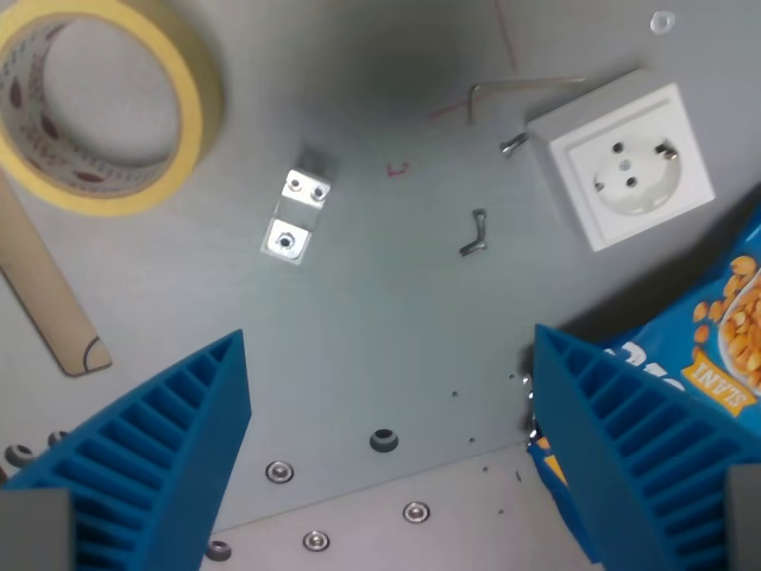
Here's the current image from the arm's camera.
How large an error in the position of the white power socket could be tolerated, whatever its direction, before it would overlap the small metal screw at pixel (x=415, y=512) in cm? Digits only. 21.4
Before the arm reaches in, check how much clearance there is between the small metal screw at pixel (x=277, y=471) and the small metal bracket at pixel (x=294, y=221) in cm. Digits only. 14.9
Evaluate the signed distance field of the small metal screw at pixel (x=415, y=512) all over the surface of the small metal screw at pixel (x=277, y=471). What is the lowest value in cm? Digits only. 7.7
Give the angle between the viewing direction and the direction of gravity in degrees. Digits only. 24
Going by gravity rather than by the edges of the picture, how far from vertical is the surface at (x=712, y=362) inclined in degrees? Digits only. 71
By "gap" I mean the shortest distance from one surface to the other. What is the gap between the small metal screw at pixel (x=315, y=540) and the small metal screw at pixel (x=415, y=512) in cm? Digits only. 5.3
